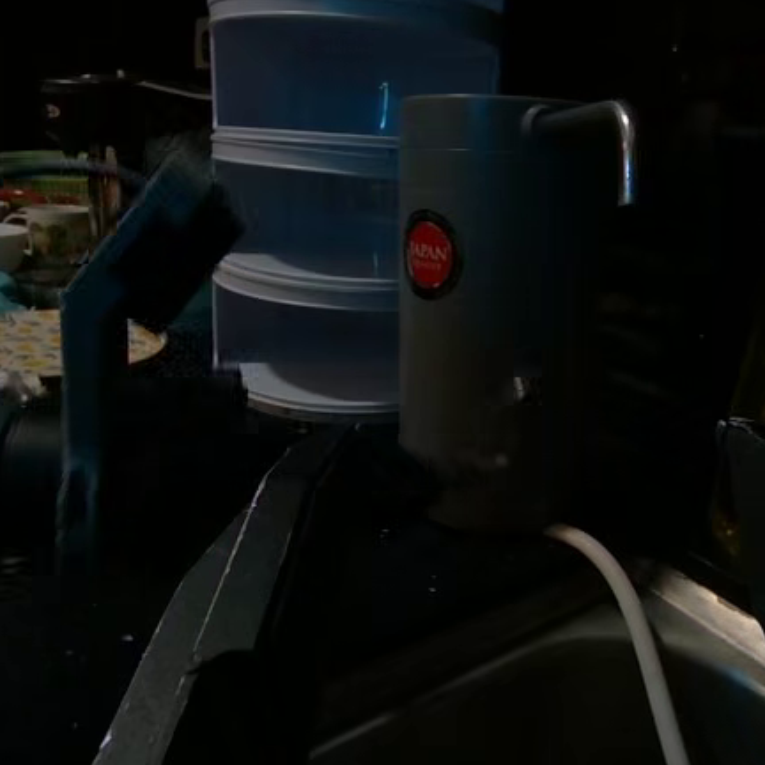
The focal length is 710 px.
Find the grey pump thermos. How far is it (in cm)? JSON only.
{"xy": [486, 340], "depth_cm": 38.0}
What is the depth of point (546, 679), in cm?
37.1
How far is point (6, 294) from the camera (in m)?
0.765
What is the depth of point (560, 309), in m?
0.379
